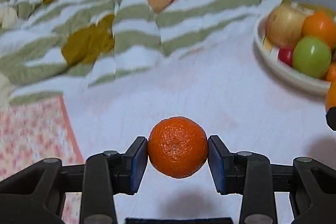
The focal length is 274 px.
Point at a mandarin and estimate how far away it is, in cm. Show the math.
Position in the image: (177, 147)
Opposite edges: (177, 116), (177, 178)
Span in pixels = 178 - 116 = 62 px
Physical span: about 3.4 cm
Distance from the camera = focal length * physical span / span in pixels = 274 * 3.4 / 62 = 15.0 cm
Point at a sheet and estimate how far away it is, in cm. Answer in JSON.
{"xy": [214, 89], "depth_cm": 34.1}
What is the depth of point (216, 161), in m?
0.125
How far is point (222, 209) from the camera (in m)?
0.229
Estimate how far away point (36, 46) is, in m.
0.687
